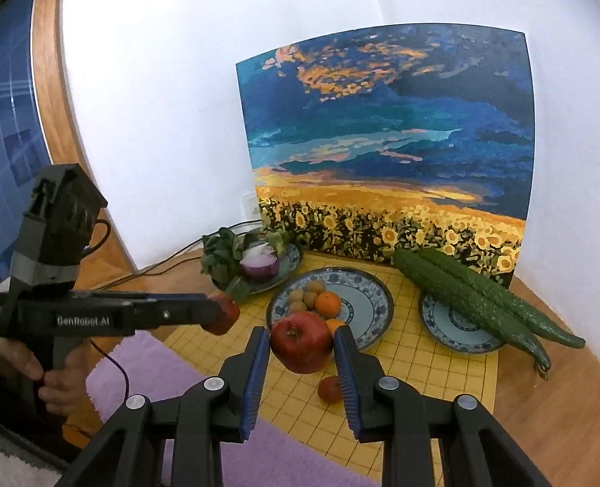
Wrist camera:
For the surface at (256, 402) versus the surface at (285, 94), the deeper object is the surface at (285, 94).
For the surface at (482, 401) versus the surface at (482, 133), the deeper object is the surface at (482, 133).
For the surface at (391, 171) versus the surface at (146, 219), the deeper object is the surface at (146, 219).
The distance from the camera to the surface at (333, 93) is 361 millimeters.
